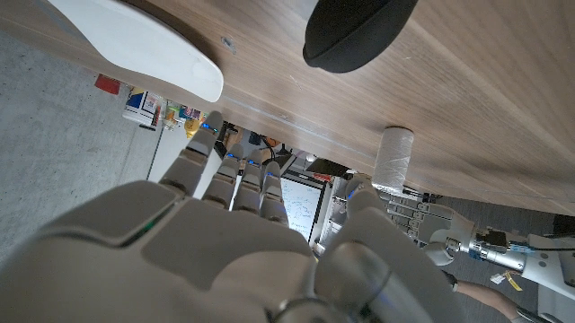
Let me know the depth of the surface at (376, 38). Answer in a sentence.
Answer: I'd say 12cm.
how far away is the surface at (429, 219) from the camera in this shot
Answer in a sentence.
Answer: The camera is 49cm from the surface at (429, 219).
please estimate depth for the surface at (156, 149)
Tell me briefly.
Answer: Close to 221cm.
